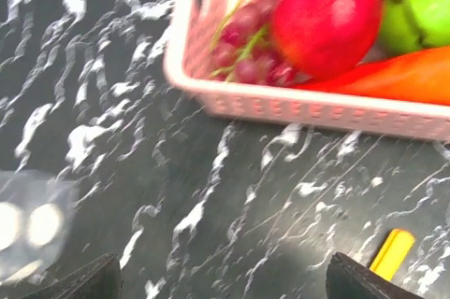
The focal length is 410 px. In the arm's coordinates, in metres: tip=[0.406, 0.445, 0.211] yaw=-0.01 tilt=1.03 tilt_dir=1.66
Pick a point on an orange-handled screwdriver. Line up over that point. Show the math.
Orange-handled screwdriver: at (391, 252)
Spot straight below the gripper: (261, 266)
Error right in the picture ≈ 0.099 m
Error up in the picture ≈ 0.009 m
Picture right, in the arm's axes = (cos(yaw), sin(yaw)) = (cos(-0.01), sin(-0.01)) = (1.000, -0.010)
Picture up, in the arm's axes = (-sin(yaw), cos(yaw)) = (0.010, 1.000)
Move = error right * picture right + error up * picture up = 0.099 * (1.000, -0.010) + 0.009 * (0.010, 1.000) = (0.099, 0.008) m
New position = tip + move = (0.406, 0.445) + (0.099, 0.008) = (0.505, 0.453) m
Distance to move = sqrt(0.099^2 + 0.008^2) = 0.099 m
Lined up before the move (within 0.02 m)? 0.099 >= 0.02, so no
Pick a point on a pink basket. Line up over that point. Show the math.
Pink basket: at (392, 117)
Spot straight below the gripper: (261, 266)
Error right in the picture ≈ 0.094 m
Error up in the picture ≈ 0.097 m
Picture right, in the arm's axes = (cos(yaw), sin(yaw)) = (cos(-0.01), sin(-0.01)) = (1.000, -0.010)
Picture up, in the arm's axes = (-sin(yaw), cos(yaw)) = (0.010, 1.000)
Move = error right * picture right + error up * picture up = 0.094 * (1.000, -0.010) + 0.097 * (0.010, 1.000) = (0.095, 0.096) m
New position = tip + move = (0.406, 0.445) + (0.095, 0.096) = (0.501, 0.541) m
Distance to move = sqrt(0.095^2 + 0.096^2) = 0.135 m
Lined up before the move (within 0.02 m)? 0.135 >= 0.02, so no
